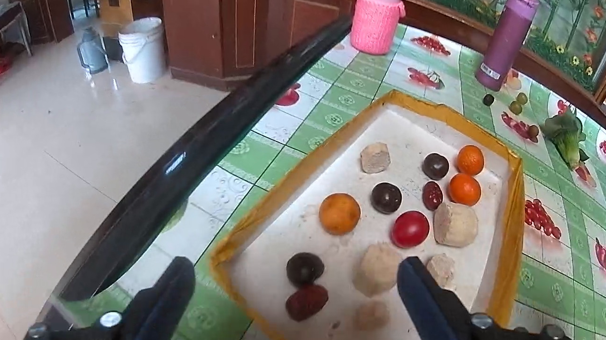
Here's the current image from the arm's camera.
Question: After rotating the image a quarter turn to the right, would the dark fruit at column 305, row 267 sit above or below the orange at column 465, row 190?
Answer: above

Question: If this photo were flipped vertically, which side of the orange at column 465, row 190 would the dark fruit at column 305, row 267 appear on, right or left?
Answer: left

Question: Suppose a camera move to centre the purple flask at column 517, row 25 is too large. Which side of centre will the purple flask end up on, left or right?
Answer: left

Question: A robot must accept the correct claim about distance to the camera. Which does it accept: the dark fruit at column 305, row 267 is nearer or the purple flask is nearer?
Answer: the dark fruit is nearer

